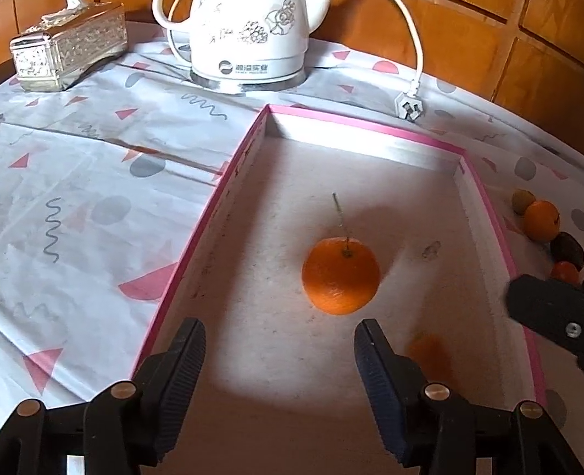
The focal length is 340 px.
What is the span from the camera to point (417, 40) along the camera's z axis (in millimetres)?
320

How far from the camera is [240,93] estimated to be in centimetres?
37.1

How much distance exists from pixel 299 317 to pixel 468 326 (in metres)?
0.11

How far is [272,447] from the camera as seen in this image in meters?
0.13

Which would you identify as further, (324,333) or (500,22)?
(500,22)

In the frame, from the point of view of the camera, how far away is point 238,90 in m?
0.37

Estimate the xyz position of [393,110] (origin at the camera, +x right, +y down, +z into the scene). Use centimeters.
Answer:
(12.7, -15.6, 38.6)

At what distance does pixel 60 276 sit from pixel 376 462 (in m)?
0.20

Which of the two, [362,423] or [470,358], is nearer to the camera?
[362,423]

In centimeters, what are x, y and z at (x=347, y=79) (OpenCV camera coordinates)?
(8.0, -22.1, 43.4)

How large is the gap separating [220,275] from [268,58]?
279mm

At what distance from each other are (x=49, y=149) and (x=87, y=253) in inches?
6.47

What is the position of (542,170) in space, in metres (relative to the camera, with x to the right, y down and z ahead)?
(0.308, -0.081, 0.324)

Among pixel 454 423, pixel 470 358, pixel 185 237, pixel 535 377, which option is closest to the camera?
pixel 454 423

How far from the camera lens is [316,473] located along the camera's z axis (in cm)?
12.1

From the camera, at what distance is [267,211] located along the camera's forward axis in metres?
0.23

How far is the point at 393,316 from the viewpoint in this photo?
18.2cm

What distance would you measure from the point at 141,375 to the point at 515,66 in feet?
1.88

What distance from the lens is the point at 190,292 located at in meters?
0.17

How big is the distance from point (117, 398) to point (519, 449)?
0.323 ft

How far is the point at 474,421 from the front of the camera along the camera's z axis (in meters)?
0.06

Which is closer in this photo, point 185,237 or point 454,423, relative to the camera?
point 454,423

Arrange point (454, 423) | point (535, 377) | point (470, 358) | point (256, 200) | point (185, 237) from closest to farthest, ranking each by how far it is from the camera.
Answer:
point (454, 423)
point (535, 377)
point (470, 358)
point (185, 237)
point (256, 200)
